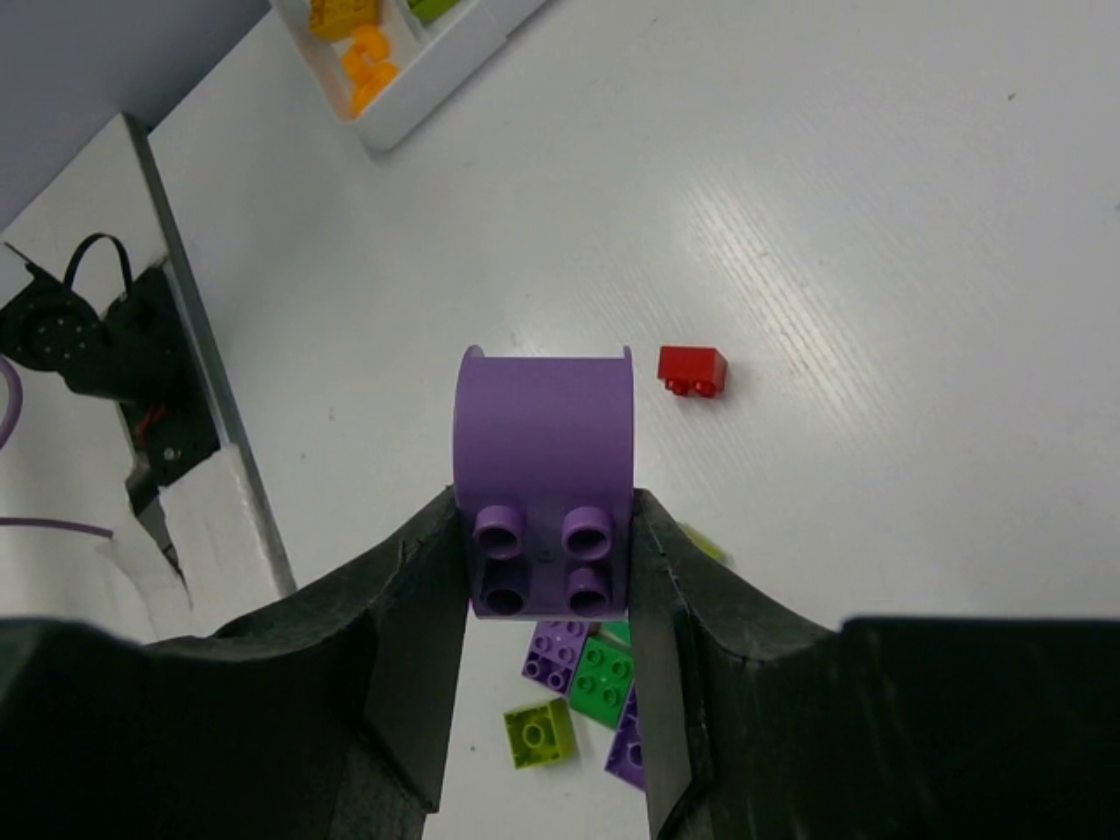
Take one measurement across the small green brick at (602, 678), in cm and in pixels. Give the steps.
Real span ≈ 4.2 cm
Edges: (590, 716), (613, 647)
Span in the image = √((613 − 590)² + (716 − 647)²) = 73 px
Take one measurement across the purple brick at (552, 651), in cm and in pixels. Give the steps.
Real span ≈ 3.0 cm
Edges: (531, 644), (578, 660)
Span in the image = √((578 − 531)² + (660 − 644)²) = 50 px
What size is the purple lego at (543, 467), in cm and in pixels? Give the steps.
Real span ≈ 5.2 cm
Edges: (543, 359), (543, 616)
Span in the image = 616 − 359 = 257 px
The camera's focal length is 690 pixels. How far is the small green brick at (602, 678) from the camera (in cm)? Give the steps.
Distance from the camera = focal length × real span ÷ span in the image = 690 × 4.2 ÷ 73 = 39.7 cm
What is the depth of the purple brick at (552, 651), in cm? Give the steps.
Distance from the camera = focal length × real span ÷ span in the image = 690 × 3.0 ÷ 50 = 41.4 cm
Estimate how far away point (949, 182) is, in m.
0.370
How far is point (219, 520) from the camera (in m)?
0.543
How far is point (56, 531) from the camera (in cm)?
64.2
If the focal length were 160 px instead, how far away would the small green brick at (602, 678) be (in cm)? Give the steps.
Distance from the camera = focal length × real span ÷ span in the image = 160 × 4.2 ÷ 73 = 9.2 cm
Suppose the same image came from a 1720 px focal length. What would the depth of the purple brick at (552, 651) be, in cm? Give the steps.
Distance from the camera = focal length × real span ÷ span in the image = 1720 × 3.0 ÷ 50 = 103.2 cm
